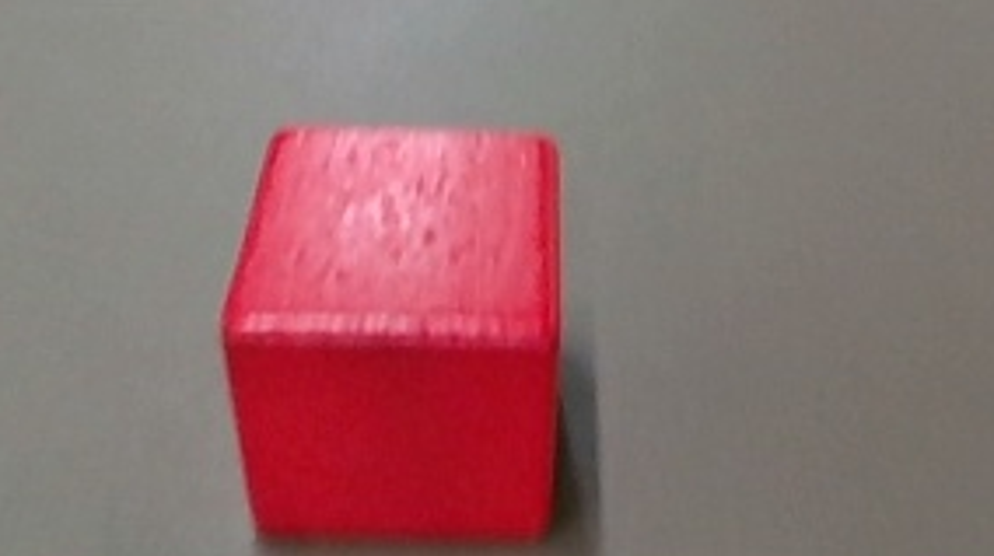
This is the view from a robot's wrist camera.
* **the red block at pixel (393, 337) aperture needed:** 4.9 cm
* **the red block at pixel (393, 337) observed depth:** 19.7 cm
